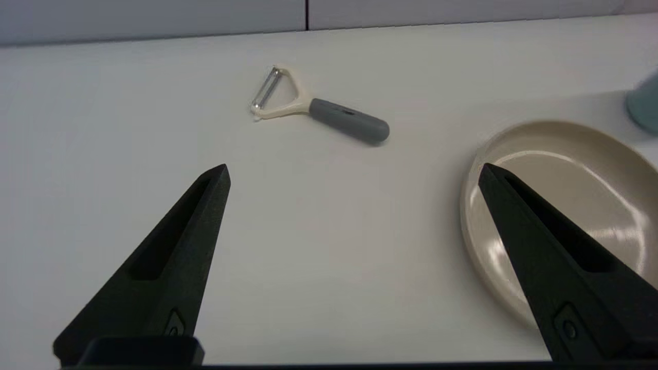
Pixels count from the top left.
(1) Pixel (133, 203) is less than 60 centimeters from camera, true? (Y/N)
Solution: Y
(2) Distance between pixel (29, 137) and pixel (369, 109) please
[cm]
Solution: 35.4 centimeters
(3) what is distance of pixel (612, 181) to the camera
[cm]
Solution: 34.5 centimeters
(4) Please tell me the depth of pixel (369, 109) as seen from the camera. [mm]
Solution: 371 millimeters
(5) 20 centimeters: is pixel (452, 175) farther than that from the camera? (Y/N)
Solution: Y
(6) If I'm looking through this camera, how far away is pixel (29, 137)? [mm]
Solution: 335 millimeters
